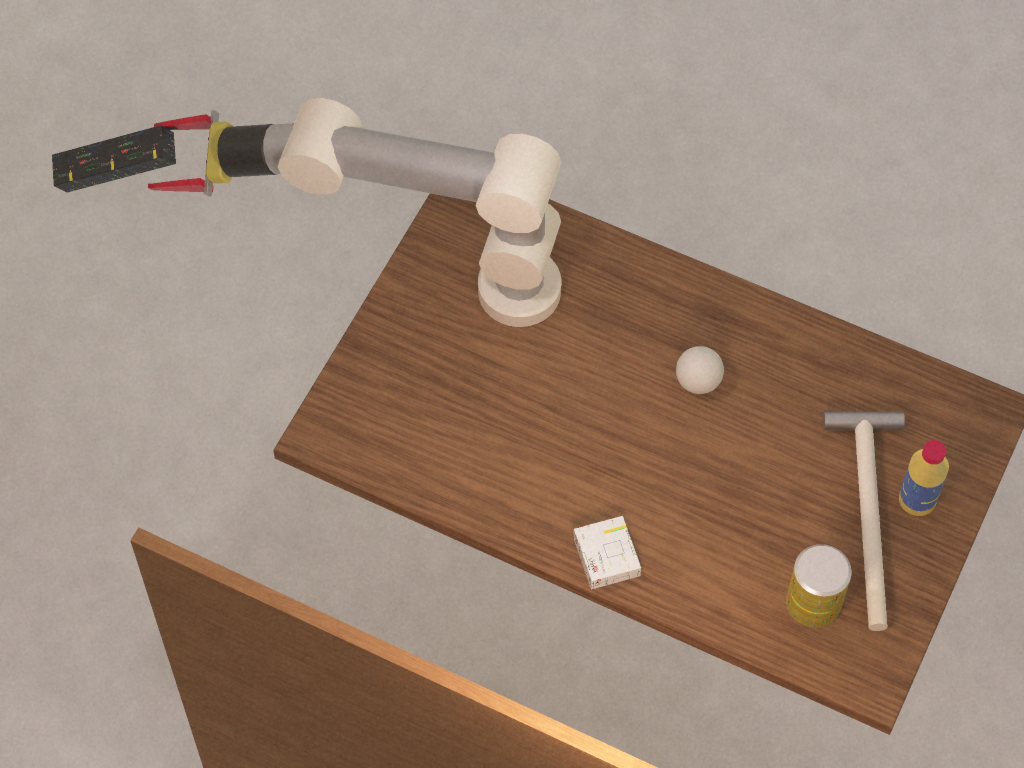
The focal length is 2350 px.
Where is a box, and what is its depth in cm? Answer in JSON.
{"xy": [114, 159], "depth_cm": 334.0}
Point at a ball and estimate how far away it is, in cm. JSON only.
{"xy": [699, 370], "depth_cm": 324.3}
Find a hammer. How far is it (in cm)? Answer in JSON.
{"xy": [868, 498], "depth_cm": 319.0}
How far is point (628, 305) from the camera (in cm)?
336.6
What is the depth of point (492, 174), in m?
3.10
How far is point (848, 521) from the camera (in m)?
3.20
